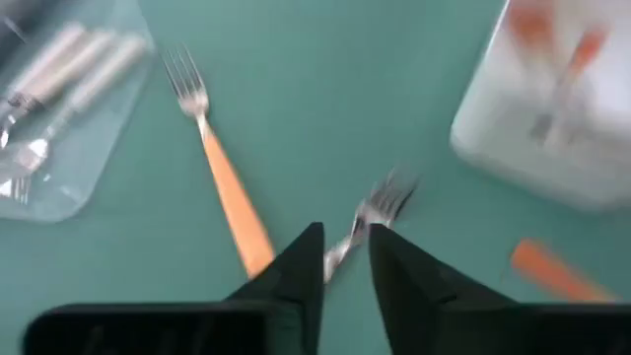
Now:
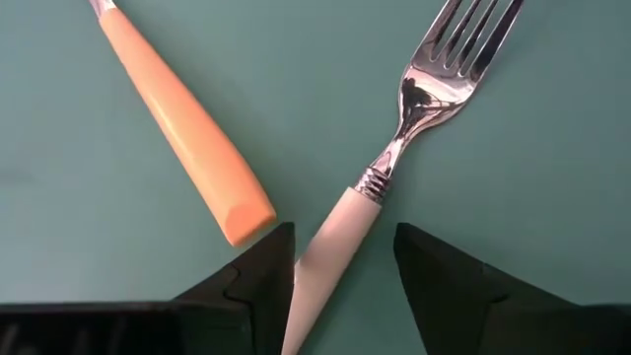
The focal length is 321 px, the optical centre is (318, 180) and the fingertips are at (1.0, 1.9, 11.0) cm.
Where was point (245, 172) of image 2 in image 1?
[266, 238]
